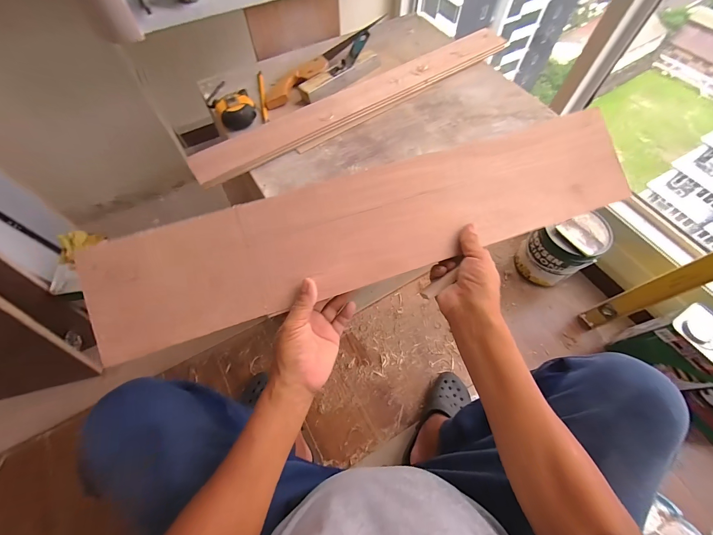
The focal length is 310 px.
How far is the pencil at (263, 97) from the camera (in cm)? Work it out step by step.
Edges: (259, 71), (265, 123)
Real size across the line of sight ≈ 11.0 cm
Size in the image = √((265 − 259)² + (123 − 71)²) = 52 px
Depth = focal length × real size / size in the image = 310 × 11.0 / 52 = 65.6 cm
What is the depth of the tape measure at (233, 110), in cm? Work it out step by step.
Edges: (224, 96), (247, 128)
Real size across the line of sight ≈ 7.9 cm
Size in the image = √((247 − 224)² + (128 − 96)²) = 39 px
Depth = focal length × real size / size in the image = 310 × 7.9 / 39 = 62.8 cm
